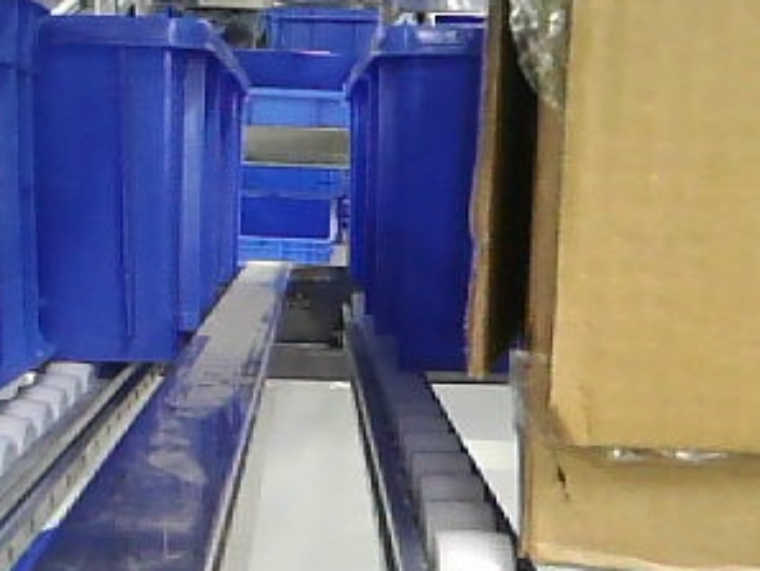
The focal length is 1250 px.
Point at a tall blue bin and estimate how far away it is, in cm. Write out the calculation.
Pixel: (139, 93)
Endpoints: (140, 19), (140, 359)
Size in pixels = 359 - 19 = 340 px
True size: about 16.8 cm
Depth = focal length * true size / size in pixels = 1250 * 16.8 / 340 = 61.8 cm
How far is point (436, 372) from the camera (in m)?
0.652
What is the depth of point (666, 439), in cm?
30.6
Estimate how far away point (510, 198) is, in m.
0.365
